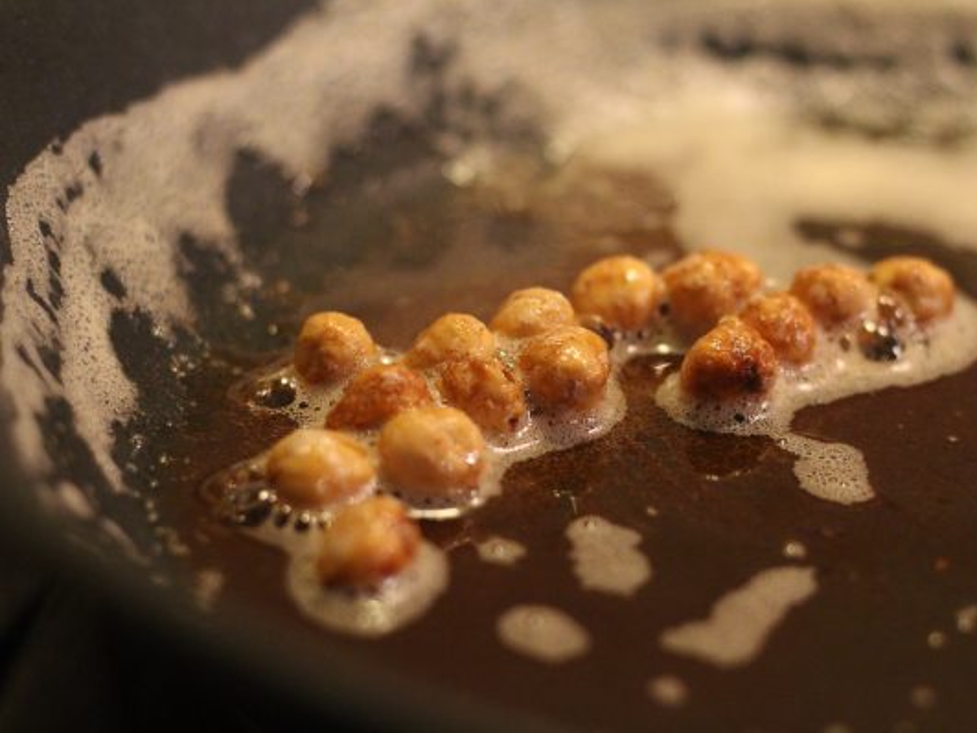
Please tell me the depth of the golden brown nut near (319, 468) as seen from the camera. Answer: About 0.24 m
